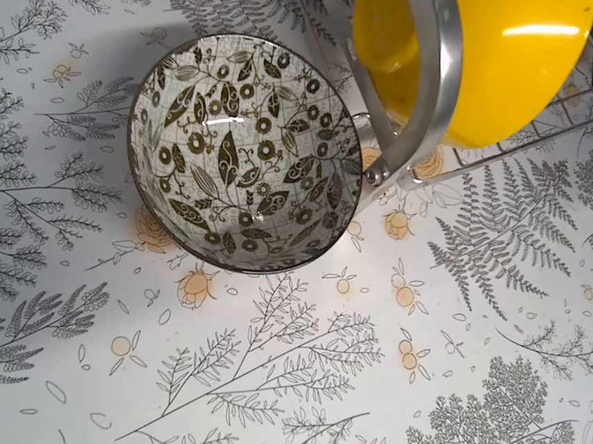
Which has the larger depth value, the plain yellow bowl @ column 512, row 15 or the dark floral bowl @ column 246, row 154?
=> dark floral bowl
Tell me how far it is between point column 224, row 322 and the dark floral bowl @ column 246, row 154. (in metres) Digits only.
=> 0.093
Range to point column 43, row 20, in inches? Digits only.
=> 10.4
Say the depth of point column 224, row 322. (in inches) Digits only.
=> 10.1
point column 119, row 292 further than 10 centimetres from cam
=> yes
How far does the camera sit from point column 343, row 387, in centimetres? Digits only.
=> 27.2
